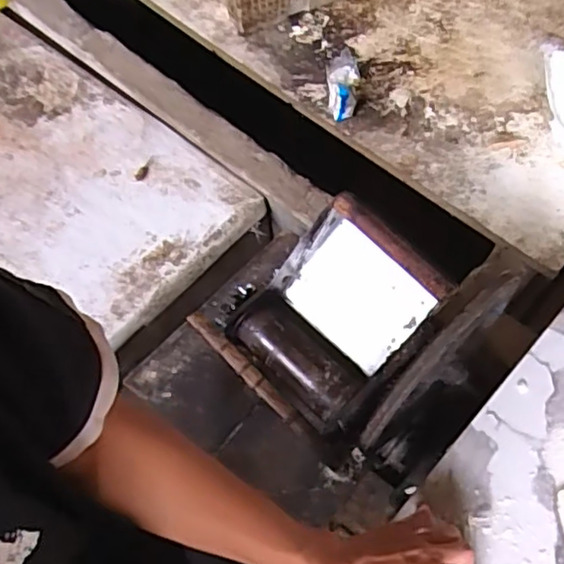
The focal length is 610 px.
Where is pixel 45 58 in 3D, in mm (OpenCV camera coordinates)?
(-436, -430, 1204)

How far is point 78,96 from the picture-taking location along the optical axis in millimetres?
1175

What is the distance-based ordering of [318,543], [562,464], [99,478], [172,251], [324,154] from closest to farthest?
[99,478]
[318,543]
[562,464]
[172,251]
[324,154]

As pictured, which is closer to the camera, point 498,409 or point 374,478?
point 498,409

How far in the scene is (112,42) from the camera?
1.233m

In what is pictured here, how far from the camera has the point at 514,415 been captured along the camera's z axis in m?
0.634

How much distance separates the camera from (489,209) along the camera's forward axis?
97.5 cm

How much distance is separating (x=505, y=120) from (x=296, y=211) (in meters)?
0.431

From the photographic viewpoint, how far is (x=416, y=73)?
44.34 inches

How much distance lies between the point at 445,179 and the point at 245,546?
0.725m

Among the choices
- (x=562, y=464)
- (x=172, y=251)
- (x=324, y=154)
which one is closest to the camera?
(x=562, y=464)

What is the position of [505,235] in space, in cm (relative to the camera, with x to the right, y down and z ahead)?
(37.6, -8.0, 96.3)

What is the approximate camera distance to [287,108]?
3.696 feet

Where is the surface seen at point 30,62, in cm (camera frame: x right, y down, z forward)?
(-46.1, -41.9, 120.2)

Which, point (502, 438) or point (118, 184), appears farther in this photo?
point (118, 184)

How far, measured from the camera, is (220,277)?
1.041 metres

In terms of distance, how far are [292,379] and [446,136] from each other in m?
0.611

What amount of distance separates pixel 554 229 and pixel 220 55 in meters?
0.699

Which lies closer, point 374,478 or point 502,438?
point 502,438

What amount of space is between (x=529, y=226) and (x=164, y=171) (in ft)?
2.072

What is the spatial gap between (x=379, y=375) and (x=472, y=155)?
56.5 centimetres

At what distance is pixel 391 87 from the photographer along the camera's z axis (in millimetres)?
1109

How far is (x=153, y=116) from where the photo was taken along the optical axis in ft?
3.797
